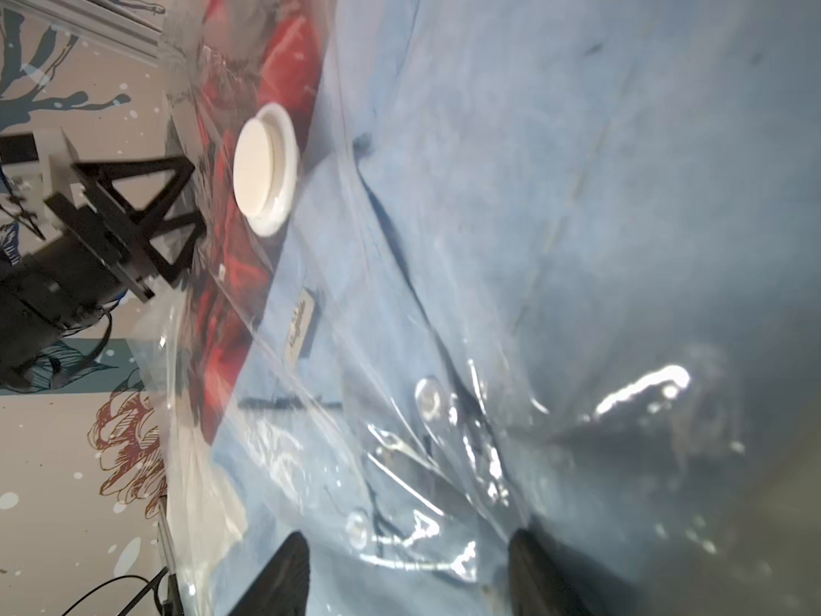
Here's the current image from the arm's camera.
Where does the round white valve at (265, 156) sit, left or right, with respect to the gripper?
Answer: Left
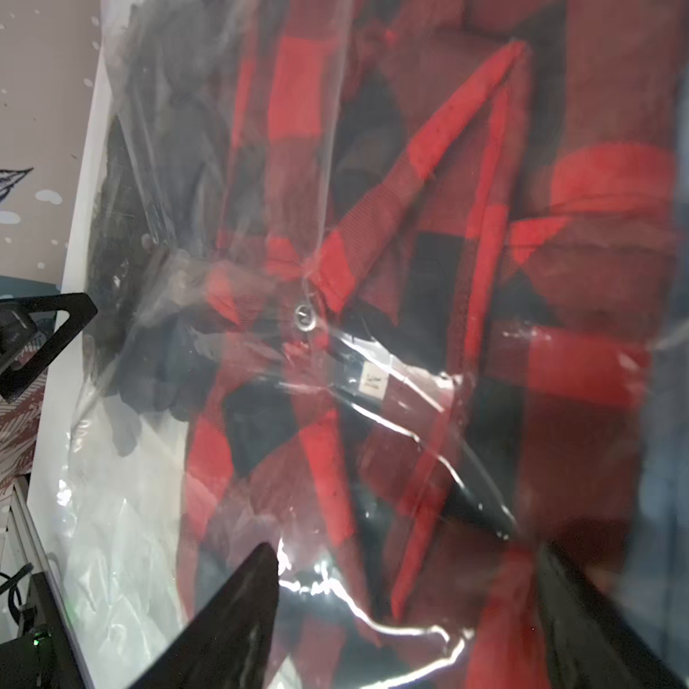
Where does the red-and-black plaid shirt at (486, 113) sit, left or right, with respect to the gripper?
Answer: Right
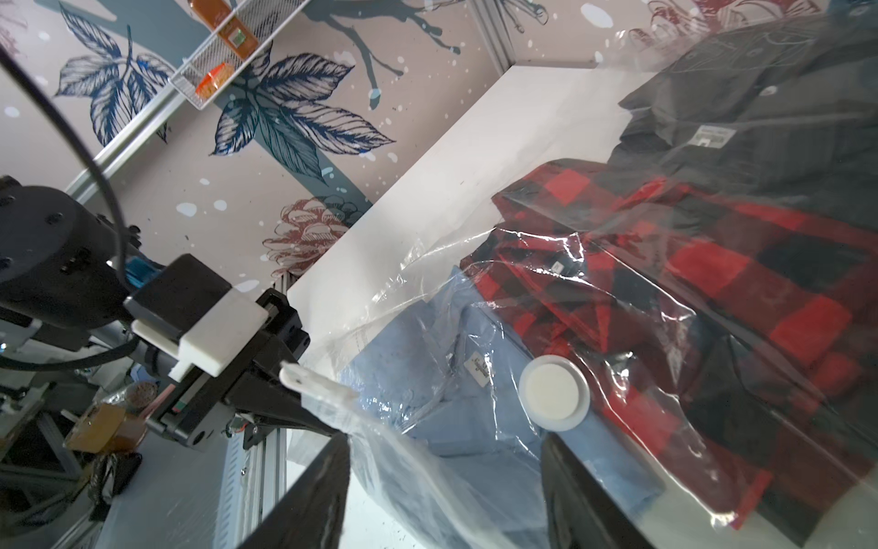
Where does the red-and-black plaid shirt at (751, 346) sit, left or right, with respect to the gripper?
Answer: Right
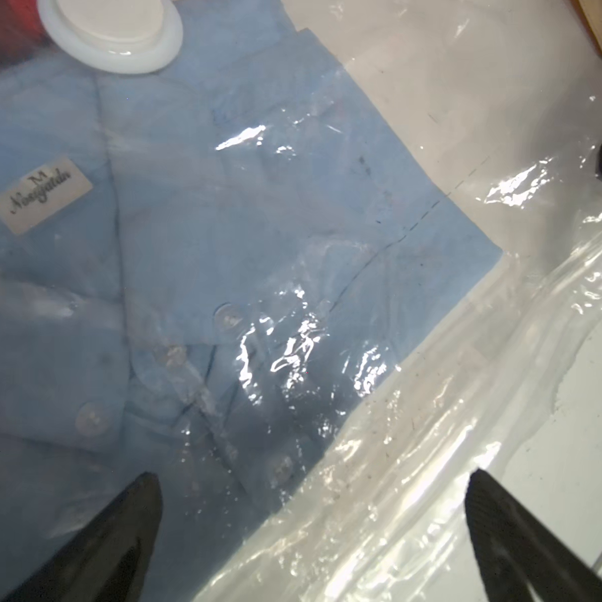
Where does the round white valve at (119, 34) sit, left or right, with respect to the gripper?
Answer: Left
